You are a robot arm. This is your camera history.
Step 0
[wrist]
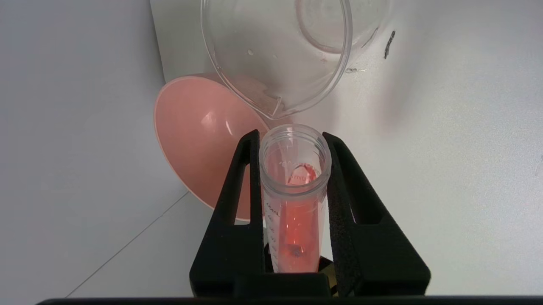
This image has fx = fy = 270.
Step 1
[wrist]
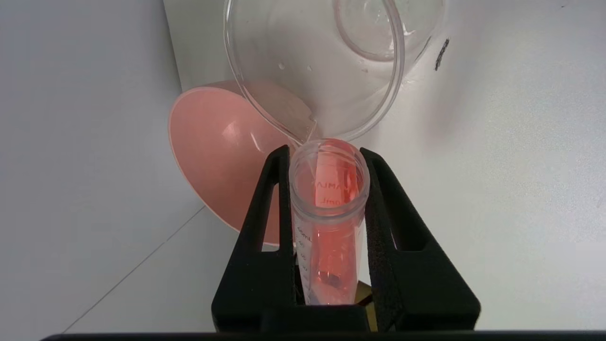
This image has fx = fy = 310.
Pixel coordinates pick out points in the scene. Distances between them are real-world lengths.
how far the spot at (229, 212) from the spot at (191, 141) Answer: 3.1 inches
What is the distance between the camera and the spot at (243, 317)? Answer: 2.6 inches
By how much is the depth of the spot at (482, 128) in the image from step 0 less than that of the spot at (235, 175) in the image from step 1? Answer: 4.6 inches
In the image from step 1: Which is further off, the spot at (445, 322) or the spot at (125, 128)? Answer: the spot at (125, 128)
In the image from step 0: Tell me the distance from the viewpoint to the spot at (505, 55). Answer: 6.8 inches
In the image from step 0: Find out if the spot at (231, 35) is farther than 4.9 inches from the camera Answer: yes
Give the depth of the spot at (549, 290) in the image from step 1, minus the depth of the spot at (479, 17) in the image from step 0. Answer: 3.2 inches
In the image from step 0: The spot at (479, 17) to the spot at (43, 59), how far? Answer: 12.8 inches
